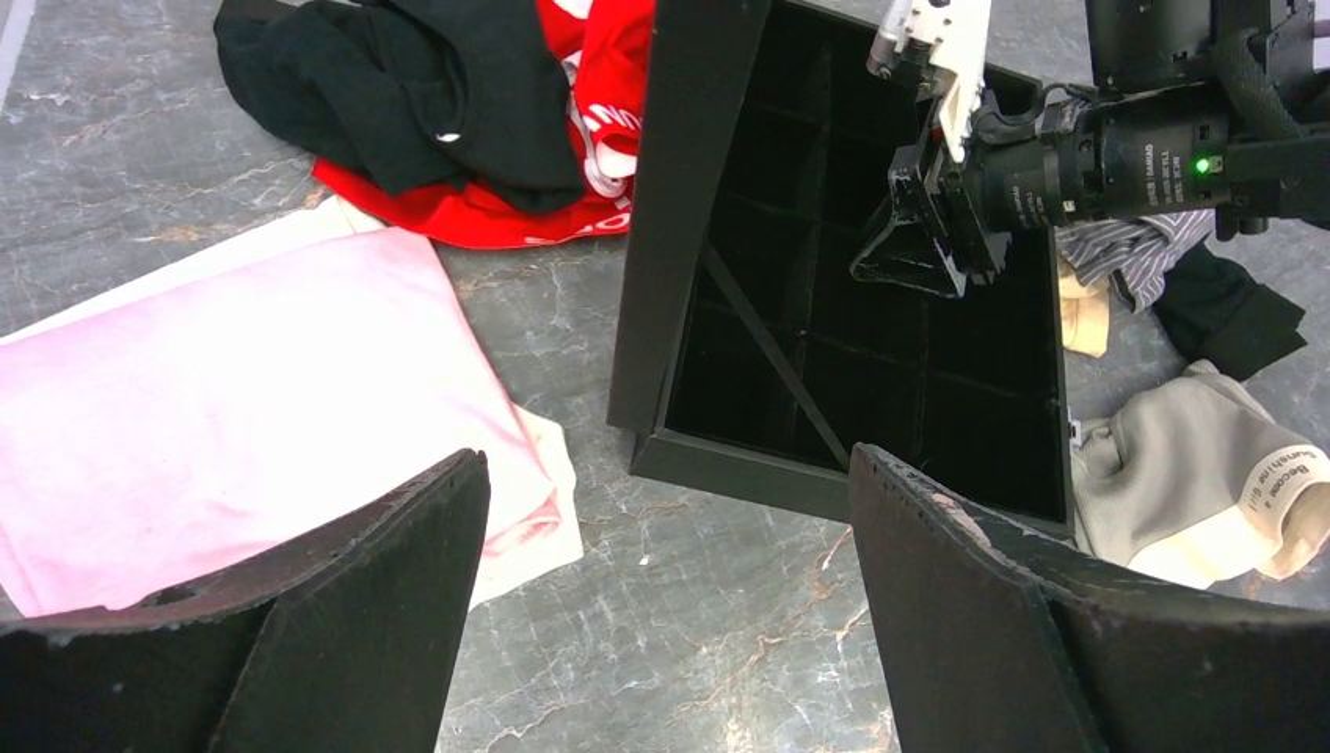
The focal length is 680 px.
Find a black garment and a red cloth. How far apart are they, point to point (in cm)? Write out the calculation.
Black garment: pixel (413, 87), depth ≈ 40.5 cm
Red cloth: pixel (593, 35), depth ≈ 43.3 cm
Difference across the image ≈ 11.4 cm
Depth difference = 43.3 − 40.5 = 2.8 cm
Straight-line distance = √(difference across the image² + depth difference²) = √(11.4² + 2.8²) = 11.7 cm
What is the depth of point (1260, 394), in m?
0.540
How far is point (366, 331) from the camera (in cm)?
36.5
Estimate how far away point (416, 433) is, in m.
0.350
